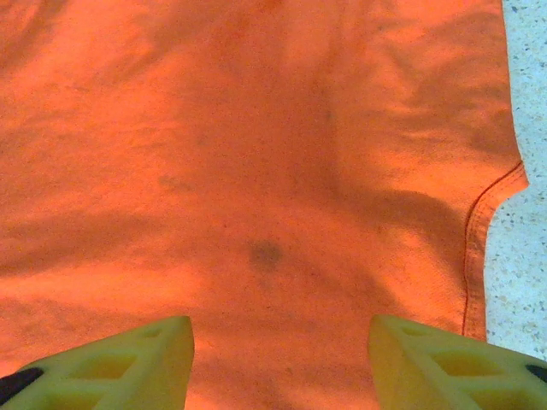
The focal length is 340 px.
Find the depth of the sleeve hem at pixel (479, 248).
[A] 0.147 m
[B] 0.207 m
B
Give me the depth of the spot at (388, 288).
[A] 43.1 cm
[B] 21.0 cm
B
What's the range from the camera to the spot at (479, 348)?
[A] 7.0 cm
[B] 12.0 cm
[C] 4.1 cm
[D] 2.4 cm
A
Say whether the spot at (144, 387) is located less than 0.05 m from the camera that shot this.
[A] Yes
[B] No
B
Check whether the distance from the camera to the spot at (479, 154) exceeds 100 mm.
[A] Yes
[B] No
A
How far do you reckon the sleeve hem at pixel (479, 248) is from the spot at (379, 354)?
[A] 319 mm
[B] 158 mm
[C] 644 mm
B
